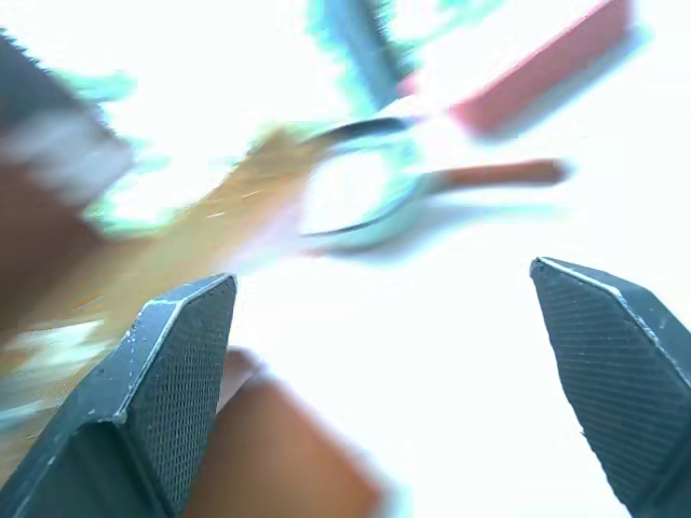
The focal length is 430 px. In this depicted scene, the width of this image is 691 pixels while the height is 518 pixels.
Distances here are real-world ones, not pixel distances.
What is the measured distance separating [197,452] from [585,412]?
7.5 cm

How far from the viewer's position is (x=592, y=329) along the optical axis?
3.11 inches

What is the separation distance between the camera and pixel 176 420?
0.228 feet

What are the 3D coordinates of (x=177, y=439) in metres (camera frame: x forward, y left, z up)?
(0.070, 0.028, -0.030)

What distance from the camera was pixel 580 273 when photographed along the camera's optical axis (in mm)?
83

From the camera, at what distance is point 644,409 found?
0.216 ft

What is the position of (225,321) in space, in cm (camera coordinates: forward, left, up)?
(9.7, 2.7, -1.4)

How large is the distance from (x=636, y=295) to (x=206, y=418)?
8.1cm

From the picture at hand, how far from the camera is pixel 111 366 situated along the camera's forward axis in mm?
63

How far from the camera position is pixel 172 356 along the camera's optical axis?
6.9 centimetres

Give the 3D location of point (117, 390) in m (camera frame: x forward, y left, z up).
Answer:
(0.059, 0.032, -0.018)

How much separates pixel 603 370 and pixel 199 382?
74 mm

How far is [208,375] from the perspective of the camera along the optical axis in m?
0.085

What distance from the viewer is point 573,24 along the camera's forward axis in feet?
1.395

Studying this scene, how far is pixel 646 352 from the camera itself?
2.56 inches
